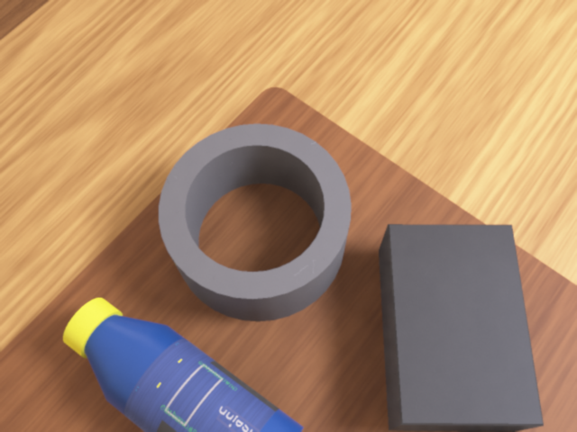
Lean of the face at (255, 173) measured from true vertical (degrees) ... 0
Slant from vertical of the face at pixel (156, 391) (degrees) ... 78
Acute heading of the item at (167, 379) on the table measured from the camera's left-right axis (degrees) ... 35
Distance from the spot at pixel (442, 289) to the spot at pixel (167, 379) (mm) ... 146
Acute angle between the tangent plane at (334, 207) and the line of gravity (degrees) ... 90
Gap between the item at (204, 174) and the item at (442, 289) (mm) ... 21
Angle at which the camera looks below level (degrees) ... 66
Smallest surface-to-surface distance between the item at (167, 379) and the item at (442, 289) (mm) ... 46
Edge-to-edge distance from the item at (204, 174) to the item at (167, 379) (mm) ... 24
